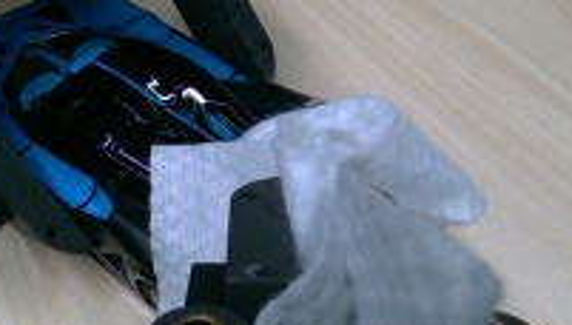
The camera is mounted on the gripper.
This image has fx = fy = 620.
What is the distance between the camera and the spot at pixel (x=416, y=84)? 206 mm
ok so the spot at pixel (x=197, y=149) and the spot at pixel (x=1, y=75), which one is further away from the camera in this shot the spot at pixel (x=1, y=75)
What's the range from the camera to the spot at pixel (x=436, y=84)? 206 mm
